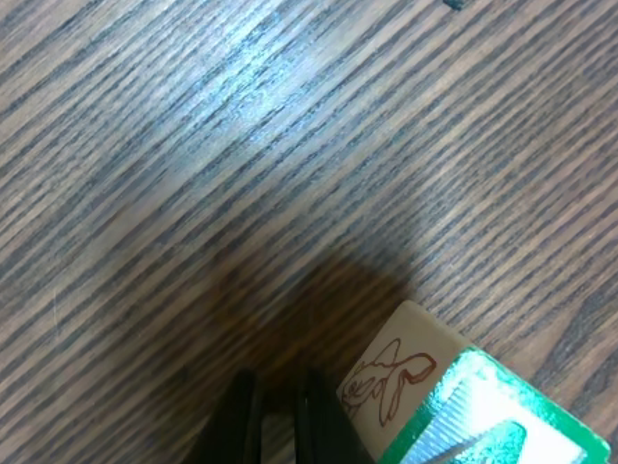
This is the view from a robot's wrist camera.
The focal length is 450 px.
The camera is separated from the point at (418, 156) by 96 millimeters.
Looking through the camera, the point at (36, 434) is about 93 millimeters away.
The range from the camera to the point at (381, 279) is 97 millimeters.
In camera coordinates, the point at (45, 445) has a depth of 93 millimeters.
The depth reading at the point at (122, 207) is 91 millimeters.
